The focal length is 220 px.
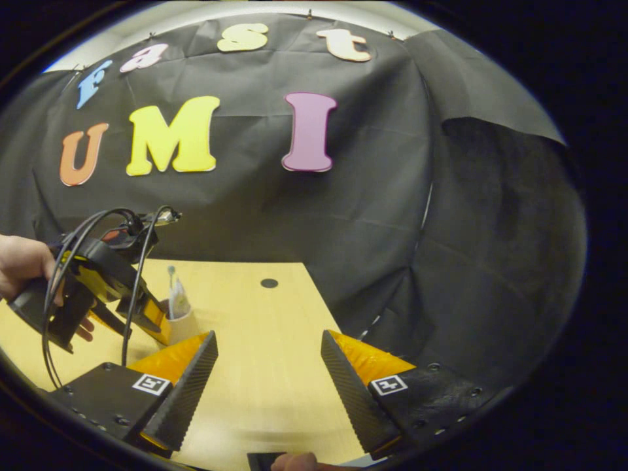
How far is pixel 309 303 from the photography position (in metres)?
0.50

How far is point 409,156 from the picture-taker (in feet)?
2.21

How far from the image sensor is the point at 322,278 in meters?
0.79

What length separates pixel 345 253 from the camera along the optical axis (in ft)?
2.51

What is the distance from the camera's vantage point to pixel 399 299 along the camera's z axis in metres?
0.83

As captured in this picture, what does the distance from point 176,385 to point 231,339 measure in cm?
32.4

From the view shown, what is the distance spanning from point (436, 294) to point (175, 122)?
112.6 cm

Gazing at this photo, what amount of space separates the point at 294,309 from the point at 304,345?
0.13 metres

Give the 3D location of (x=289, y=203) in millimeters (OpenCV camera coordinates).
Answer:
(-76, -115, 657)

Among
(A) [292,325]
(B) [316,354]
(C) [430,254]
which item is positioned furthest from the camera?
(C) [430,254]

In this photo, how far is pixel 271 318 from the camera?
1.379 ft

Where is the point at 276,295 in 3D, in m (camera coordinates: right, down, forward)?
(-0.093, 0.176, 0.516)

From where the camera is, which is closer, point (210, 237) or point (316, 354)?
point (316, 354)

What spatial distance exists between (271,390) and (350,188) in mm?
660

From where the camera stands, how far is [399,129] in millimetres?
639

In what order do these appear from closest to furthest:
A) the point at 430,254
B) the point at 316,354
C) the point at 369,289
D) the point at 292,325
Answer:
the point at 316,354 < the point at 292,325 < the point at 430,254 < the point at 369,289

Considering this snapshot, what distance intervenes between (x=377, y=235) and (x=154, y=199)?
80.4cm

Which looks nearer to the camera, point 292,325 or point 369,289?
point 292,325

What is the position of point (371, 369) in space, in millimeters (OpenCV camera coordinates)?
(36, 80, 89)

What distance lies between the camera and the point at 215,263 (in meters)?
0.63

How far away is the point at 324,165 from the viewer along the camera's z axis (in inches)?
24.87

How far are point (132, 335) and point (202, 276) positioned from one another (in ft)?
1.00

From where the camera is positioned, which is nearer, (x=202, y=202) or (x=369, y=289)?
(x=202, y=202)
